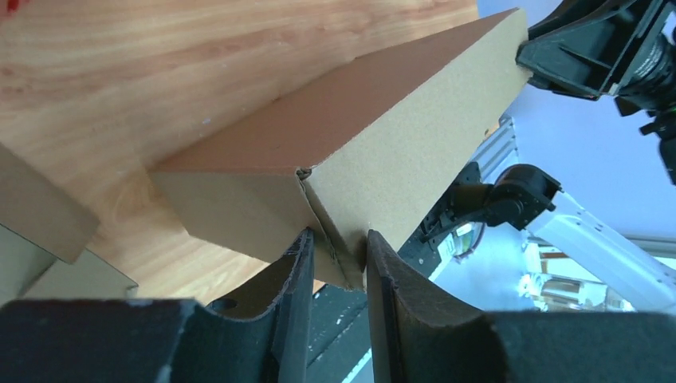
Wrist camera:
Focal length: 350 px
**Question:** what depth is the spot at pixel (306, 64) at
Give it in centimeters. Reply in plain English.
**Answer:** From the viewpoint of this photo, the spot at pixel (306, 64) is 37 centimetres away.

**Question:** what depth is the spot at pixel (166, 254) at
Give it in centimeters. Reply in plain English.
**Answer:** From the viewpoint of this photo, the spot at pixel (166, 254) is 28 centimetres away.

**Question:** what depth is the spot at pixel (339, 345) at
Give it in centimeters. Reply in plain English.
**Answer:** From the viewpoint of this photo, the spot at pixel (339, 345) is 41 centimetres away.

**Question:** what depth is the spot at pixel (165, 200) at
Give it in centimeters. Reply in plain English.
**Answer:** From the viewpoint of this photo, the spot at pixel (165, 200) is 28 centimetres away.

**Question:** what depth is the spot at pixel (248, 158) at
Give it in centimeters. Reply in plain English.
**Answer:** From the viewpoint of this photo, the spot at pixel (248, 158) is 18 centimetres away.

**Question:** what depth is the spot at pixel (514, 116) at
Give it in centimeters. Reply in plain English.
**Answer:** From the viewpoint of this photo, the spot at pixel (514, 116) is 76 centimetres away.

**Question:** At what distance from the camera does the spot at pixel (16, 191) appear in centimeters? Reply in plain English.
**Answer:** The spot at pixel (16, 191) lies at roughly 20 centimetres from the camera.

